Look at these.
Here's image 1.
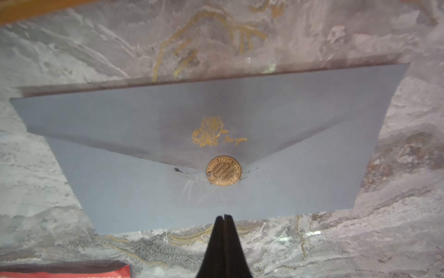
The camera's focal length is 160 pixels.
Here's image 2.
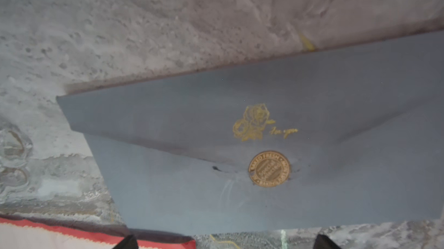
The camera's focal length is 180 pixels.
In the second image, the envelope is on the right.
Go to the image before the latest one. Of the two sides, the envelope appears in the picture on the left.
